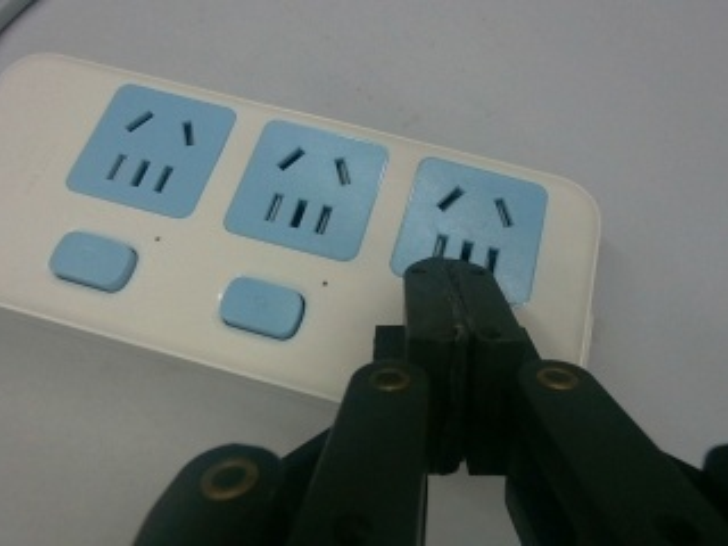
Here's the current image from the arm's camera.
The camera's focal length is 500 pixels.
Guess how far the power strip near (x=201, y=274) is from the lens. Measure in centimeters.
11.9
What's the z-distance of the end socket near (x=469, y=217) from the camera? Measure in centimeters.
12.1
How far is the power strip near (x=201, y=274) from pixel (x=237, y=226)? Measure in centimeters.
1.4
